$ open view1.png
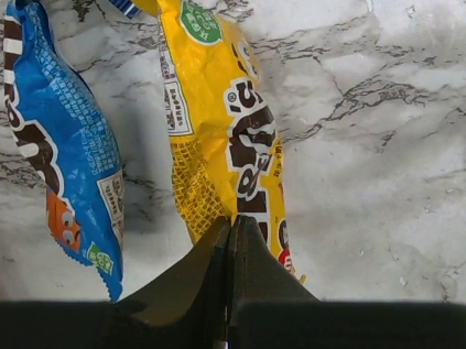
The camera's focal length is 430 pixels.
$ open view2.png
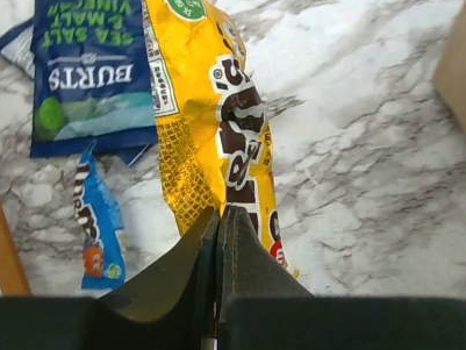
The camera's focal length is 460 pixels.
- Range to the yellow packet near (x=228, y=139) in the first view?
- 14.2 centimeters
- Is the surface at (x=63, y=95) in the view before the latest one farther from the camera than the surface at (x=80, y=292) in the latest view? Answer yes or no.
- no
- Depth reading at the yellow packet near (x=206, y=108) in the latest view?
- 13.8 centimeters
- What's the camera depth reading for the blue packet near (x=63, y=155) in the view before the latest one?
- 16.3 centimeters
